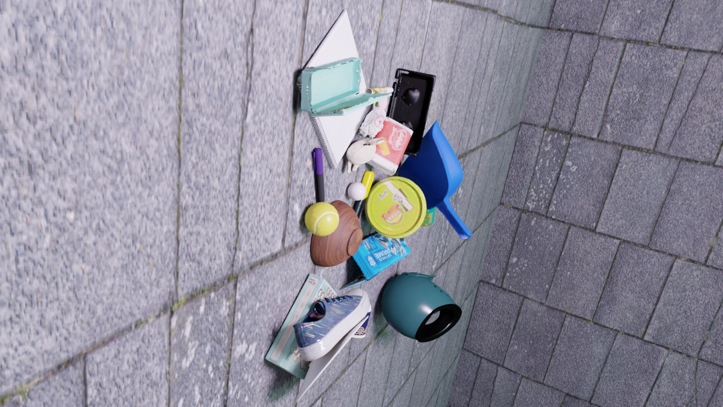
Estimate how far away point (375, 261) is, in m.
1.29
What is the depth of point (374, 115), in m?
1.07
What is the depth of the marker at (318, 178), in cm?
98.8
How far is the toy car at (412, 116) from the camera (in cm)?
122.4
